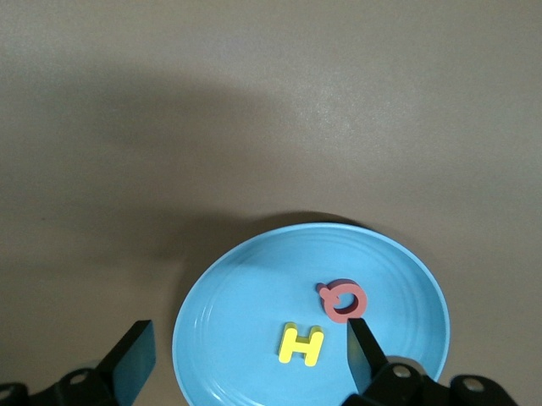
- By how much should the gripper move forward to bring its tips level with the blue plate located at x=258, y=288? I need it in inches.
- 2.8 in
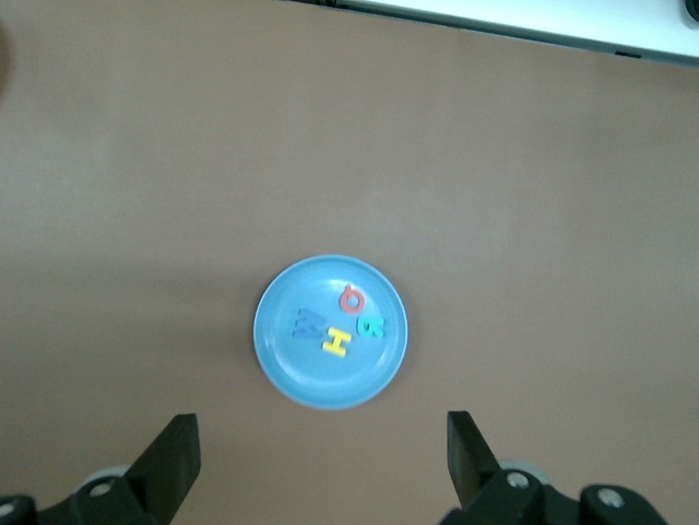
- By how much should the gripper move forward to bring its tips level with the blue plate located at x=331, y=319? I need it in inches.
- 15.4 in
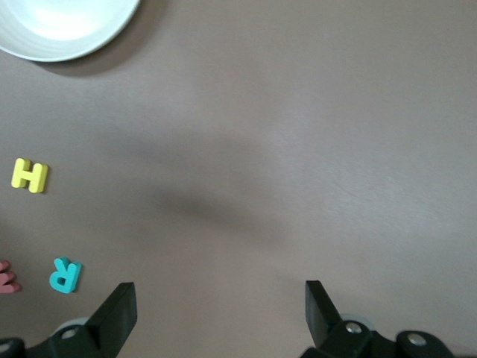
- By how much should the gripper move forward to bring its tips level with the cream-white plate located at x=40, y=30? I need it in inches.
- 6.1 in
